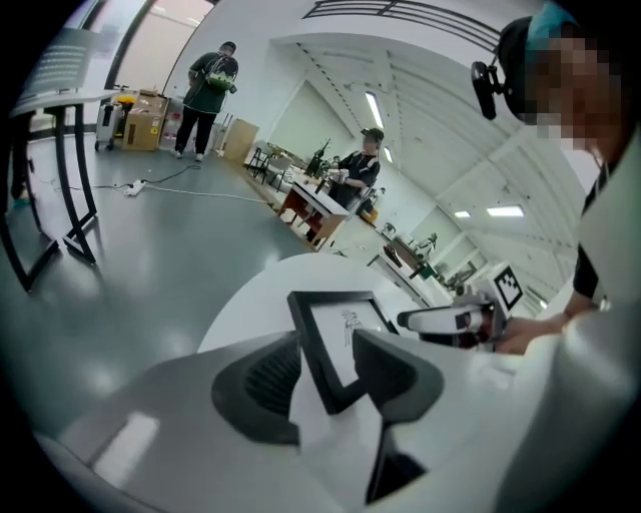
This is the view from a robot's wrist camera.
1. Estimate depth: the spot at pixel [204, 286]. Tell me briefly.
The depth is 0.66 m.
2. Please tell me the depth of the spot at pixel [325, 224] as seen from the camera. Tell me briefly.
I'd say 1.43 m.
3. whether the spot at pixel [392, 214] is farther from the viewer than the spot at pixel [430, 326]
Yes
